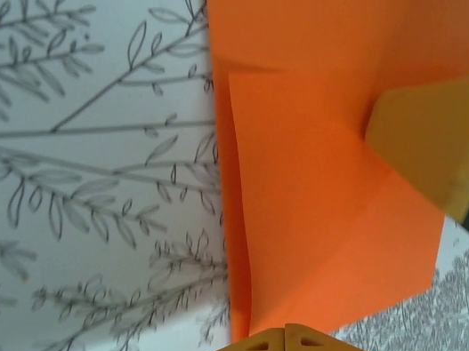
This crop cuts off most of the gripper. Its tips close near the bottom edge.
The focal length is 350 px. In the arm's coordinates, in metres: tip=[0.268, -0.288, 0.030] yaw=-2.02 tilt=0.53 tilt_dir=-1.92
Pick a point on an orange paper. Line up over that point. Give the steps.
Orange paper: pixel (311, 249)
Where the gripper would land: (251, 303)
Offset right in the picture: about 0.022 m
Offset up in the picture: about 0.013 m
Picture right, in the arm's axes = (cos(yaw), sin(yaw)) = (cos(-2.02), sin(-2.02)) = (-0.434, -0.901)
Picture up, in the arm's axes = (-sin(yaw), cos(yaw)) = (0.901, -0.434)
Move = offset right * picture right + offset up * picture up = 0.022 * (-0.434, -0.901) + 0.013 * (0.901, -0.434) = (0.002, -0.025) m
New position = tip + move = (0.268, -0.288) + (0.002, -0.025) = (0.270, -0.313) m
Length of the move = sqrt(0.002^2 + (-0.025)^2) = 0.025 m
Lined up to begin with (within 0.02 m)? 0.025 >= 0.02, so no
